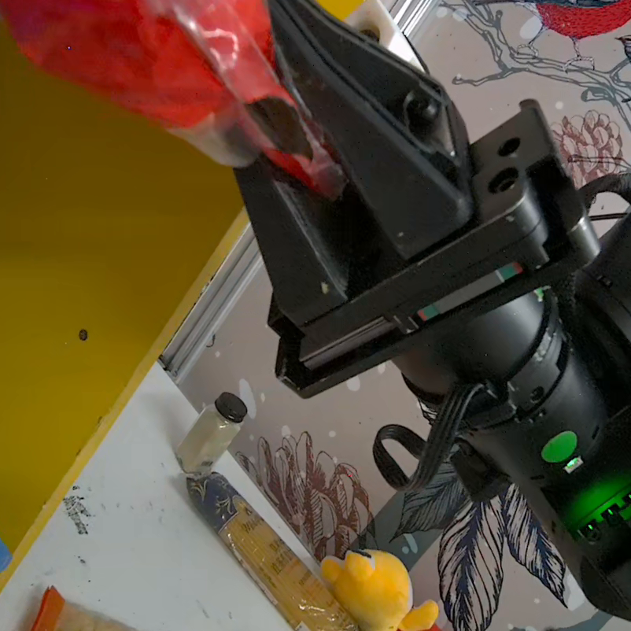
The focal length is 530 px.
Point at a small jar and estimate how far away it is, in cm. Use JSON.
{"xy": [219, 422], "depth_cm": 68.0}
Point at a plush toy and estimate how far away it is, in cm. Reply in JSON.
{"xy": [366, 576], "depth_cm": 65.3}
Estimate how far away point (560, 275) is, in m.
0.14
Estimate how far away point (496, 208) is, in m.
0.13
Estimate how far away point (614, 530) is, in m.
0.21
